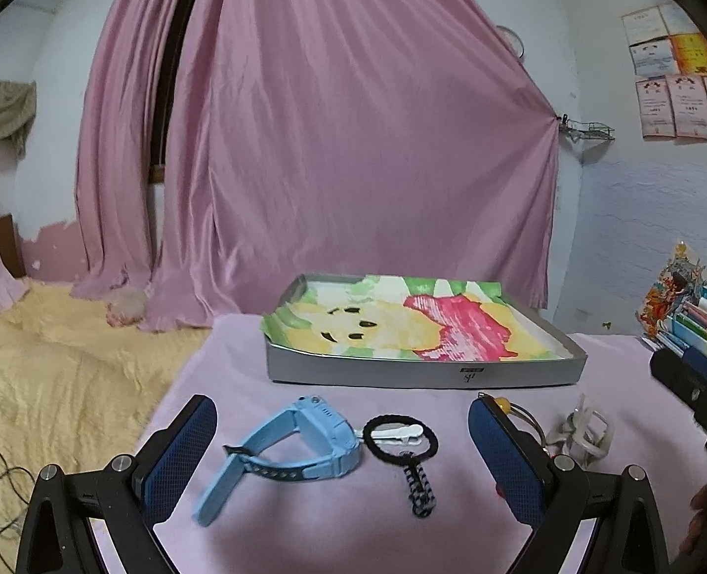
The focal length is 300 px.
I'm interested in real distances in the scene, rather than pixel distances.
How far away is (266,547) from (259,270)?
90.2 centimetres

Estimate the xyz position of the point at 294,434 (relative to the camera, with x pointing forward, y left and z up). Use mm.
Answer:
(196, 42, -104)

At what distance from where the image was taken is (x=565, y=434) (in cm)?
18.3

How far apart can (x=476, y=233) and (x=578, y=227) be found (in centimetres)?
65.1

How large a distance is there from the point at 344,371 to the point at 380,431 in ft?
0.202

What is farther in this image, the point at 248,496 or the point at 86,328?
the point at 86,328

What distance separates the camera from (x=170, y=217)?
947 millimetres

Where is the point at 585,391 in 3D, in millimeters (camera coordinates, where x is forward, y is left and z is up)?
(262, -273, -113)

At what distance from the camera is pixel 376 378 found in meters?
0.250

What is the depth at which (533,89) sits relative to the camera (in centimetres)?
90.0

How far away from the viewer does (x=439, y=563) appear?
106mm

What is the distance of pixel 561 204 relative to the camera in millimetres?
1158

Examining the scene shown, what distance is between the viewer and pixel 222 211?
0.921 m

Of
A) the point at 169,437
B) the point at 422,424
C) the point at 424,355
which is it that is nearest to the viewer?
the point at 169,437

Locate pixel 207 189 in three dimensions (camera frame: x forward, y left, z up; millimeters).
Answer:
(922, 495, 345)

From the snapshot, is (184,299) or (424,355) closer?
(424,355)

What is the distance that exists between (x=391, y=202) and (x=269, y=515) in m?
1.031

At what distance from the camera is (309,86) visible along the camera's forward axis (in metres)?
0.929

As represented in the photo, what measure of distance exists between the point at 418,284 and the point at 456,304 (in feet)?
0.227

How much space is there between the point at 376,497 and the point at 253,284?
84.8 cm

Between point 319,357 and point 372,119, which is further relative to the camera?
point 372,119

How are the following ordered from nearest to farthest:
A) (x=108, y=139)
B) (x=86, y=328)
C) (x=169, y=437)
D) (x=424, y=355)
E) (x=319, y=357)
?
(x=169, y=437), (x=319, y=357), (x=424, y=355), (x=86, y=328), (x=108, y=139)

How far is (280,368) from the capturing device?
24.8 centimetres
